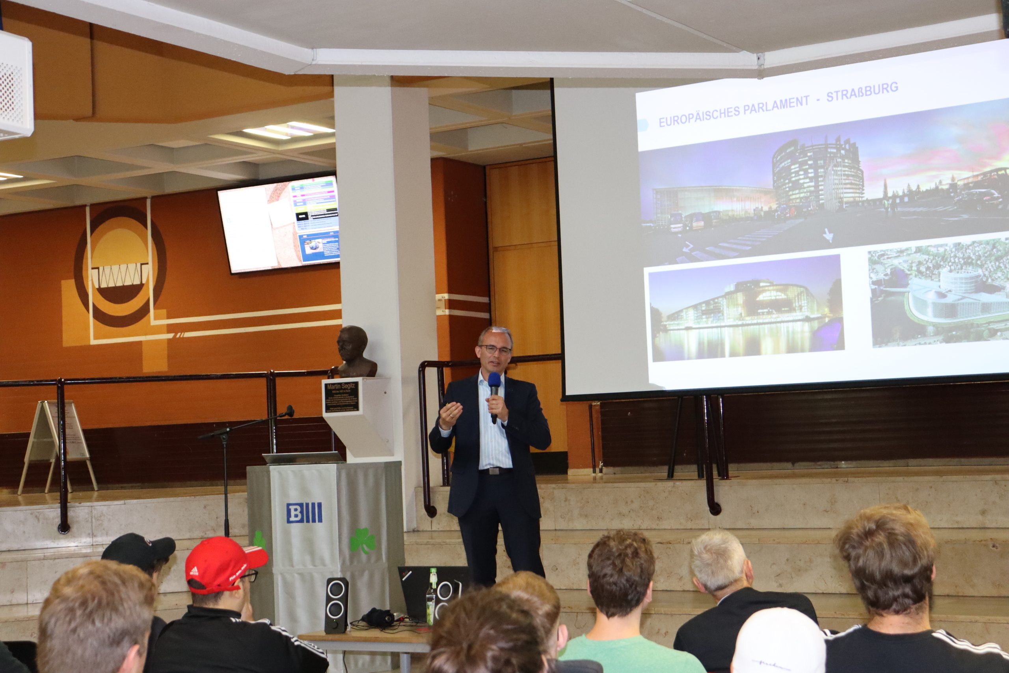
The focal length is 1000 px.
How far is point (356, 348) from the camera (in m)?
6.254
